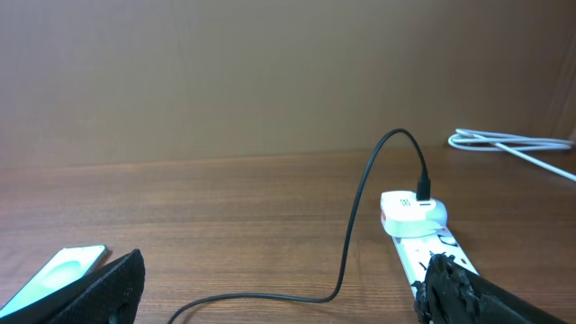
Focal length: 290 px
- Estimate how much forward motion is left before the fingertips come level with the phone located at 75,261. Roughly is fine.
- About 20 centimetres.
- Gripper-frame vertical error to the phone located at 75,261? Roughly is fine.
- Down by 19 centimetres.
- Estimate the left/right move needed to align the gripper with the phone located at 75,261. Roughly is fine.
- Left by 26 centimetres.
